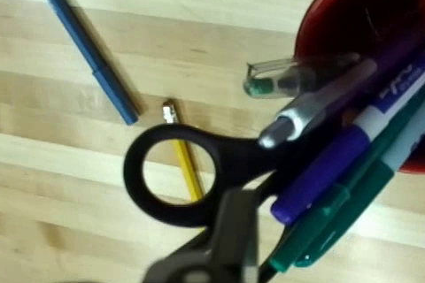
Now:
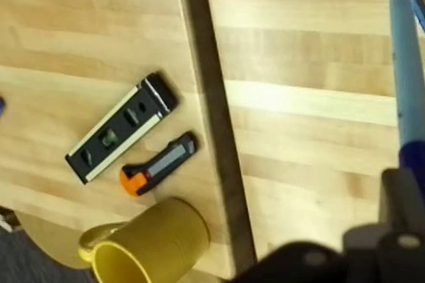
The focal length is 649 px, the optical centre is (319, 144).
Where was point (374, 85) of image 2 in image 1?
[57, 133]
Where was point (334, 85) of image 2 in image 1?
[10, 129]
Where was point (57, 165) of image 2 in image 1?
out of view
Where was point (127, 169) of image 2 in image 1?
out of view
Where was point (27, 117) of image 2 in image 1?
out of view
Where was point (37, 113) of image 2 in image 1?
out of view
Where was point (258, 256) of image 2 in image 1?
out of view
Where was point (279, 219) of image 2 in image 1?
out of view
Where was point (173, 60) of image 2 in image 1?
out of view
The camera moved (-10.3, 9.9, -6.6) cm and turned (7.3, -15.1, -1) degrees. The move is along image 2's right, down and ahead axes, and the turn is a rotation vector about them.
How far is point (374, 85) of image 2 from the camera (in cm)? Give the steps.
In image 1: (57, 133)
Lens distortion: small
With the camera's turn undone = (57, 133) rotated by (-7.3, 15.1, 1) degrees = (239, 212)
Disparity in x = 239 - 374 = -135 px
Pixels from centre = 239 - 319 = -80 px
Depth = (focal length · move right - pixels from centre · move ahead) / disparity = (649 · (-10.3) - (-80) · (-6.6)) / (-135) = (-6684.7 - 528) / (-135) = -7212.7 / (-135) = 53.4 cm
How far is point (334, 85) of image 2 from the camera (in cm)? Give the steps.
In image 1: (10, 129)
Lens distortion: small
With the camera's turn undone = (10, 129) rotated by (-7.3, 15.1, 1) degrees = (199, 207)
Disparity in x = 199 - 334 = -135 px
Pixels from centre = 199 - 319 = -120 px
Depth = (focal length · move right - pixels from centre · move ahead) / disparity = (649 · (-10.3) - (-120) · (-6.6)) / (-135) = (-6684.7 - 792) / (-135) = -7476.7 / (-135) = 55.4 cm
